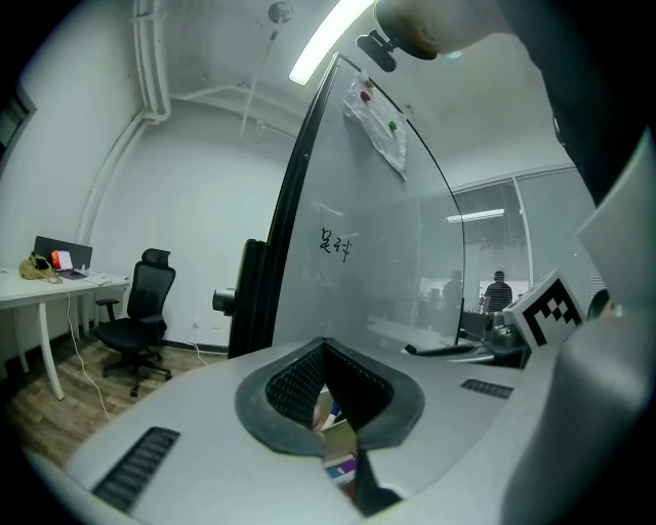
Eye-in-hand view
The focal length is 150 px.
Looking at this photo, is the surface at (277,148) or the surface at (373,165) farther from where the picture was taken?
Answer:
surface at (277,148)
Q: distance between the surface at (277,148) and the surface at (415,336), in cm? Number only.
Answer:
280
the depth at the surface at (351,329), in cm? Number only.
Answer:
20
From this vantage point, how far off is the surface at (405,147), in cm? Number only.
Answer:
33
Is the camera closer to the surface at (415,336) than to the surface at (332,187)? (yes/no)
Answer:
no
I want to know how far the surface at (195,184) is from the camera. Measure in cm. Number only.
Answer:
145
